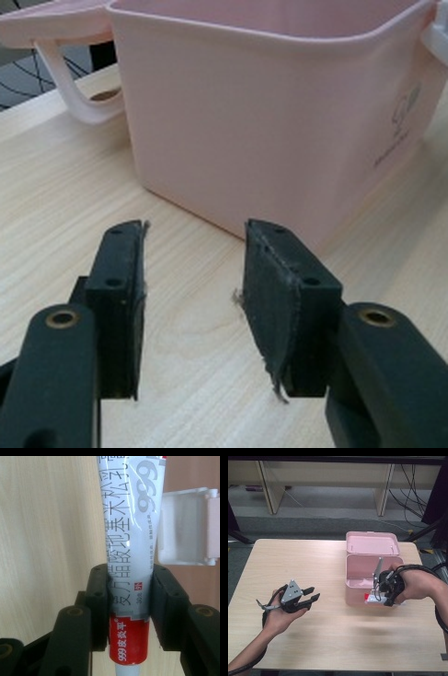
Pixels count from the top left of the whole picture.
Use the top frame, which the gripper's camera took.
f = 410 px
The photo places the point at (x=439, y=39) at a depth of 8.5 inches.
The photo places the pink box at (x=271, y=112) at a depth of 7.6 inches.
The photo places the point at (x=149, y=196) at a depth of 11.7 inches.
